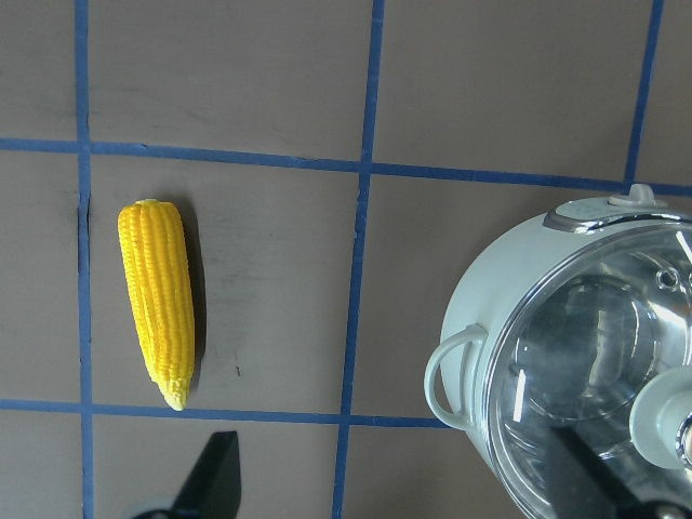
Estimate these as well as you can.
1. If the corn and the lid traded places, would the lid end up to the right or left of the corn?
A. right B. left
B. left
2. Quick one, camera's view: which side of the lid is farther from the gripper, left or right?
A. left B. right
B. right
3. If a tag for the gripper must sit beside it facing the corn, should it go on the gripper's left or right side?
A. left B. right
A. left
